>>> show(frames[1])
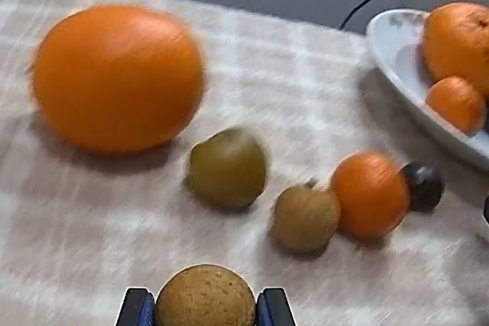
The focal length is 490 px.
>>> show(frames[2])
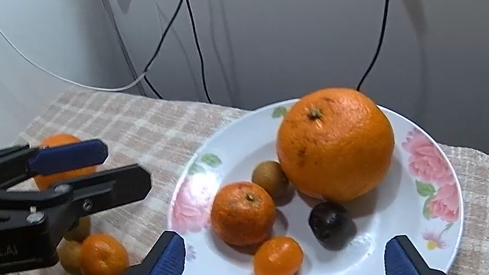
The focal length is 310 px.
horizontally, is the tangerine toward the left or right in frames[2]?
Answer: Right
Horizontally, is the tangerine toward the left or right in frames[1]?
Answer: Left
